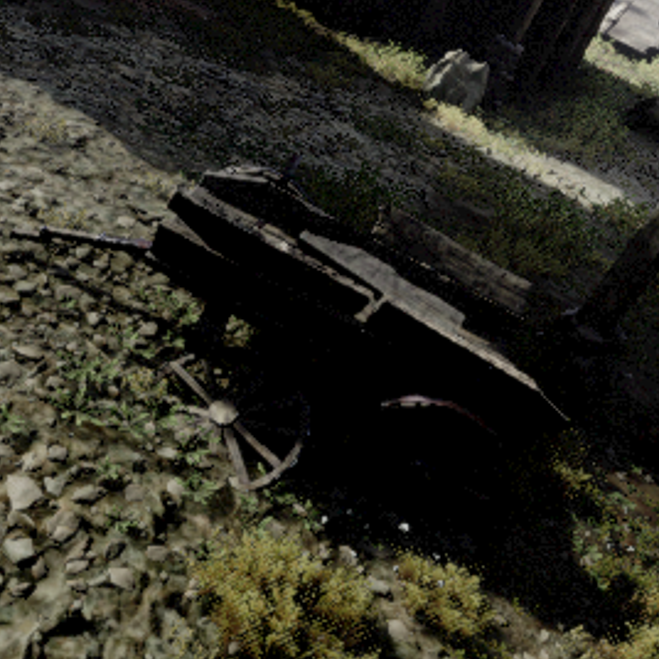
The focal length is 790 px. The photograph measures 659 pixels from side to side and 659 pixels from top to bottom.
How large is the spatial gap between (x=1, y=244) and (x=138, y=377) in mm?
1842

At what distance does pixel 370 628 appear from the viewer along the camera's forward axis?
15.4ft

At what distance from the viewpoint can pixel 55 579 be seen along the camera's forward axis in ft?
12.9

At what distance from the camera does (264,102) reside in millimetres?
12529

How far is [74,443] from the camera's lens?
477cm

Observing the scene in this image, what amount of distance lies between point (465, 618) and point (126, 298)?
3473 mm

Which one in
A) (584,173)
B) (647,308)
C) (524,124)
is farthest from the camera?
(524,124)

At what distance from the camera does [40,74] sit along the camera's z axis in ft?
31.5

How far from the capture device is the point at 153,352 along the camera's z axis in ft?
19.4

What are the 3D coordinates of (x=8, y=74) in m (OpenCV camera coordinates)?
(-3.96, -3.13, 9.18)

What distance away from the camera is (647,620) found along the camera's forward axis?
5.93 metres

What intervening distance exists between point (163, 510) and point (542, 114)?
1873cm

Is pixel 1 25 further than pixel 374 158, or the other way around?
pixel 374 158

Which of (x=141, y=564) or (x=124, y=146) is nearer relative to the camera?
(x=141, y=564)

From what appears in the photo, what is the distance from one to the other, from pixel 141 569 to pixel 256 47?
42.7 feet

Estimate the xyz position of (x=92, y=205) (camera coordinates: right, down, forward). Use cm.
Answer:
(-232, -121, 737)

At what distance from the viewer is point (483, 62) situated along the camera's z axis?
1882cm

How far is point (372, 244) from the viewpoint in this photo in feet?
22.2

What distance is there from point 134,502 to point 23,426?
0.83 meters

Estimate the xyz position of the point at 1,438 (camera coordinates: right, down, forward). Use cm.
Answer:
(-194, 64, 448)

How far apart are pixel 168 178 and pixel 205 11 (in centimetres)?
913

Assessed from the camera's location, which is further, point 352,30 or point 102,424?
point 352,30

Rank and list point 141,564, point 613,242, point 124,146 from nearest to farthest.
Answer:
point 141,564
point 124,146
point 613,242
